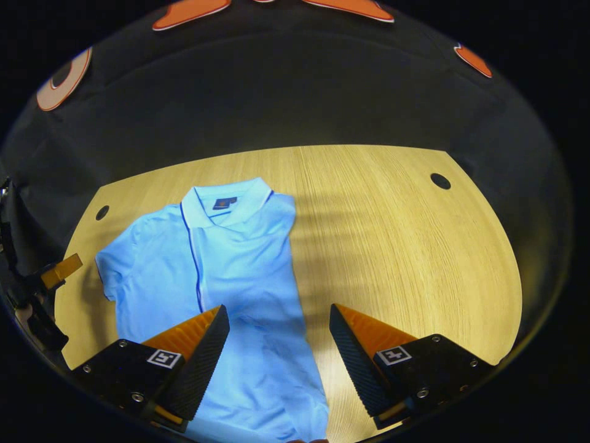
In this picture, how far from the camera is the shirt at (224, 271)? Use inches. approximately 9.6 inches
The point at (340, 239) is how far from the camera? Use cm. approximately 28.0 centimetres
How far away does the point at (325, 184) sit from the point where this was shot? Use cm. approximately 35.2 centimetres
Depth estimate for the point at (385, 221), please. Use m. approximately 0.293 metres
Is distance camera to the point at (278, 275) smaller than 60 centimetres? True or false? true
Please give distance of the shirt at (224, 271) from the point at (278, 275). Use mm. approximately 73 millimetres
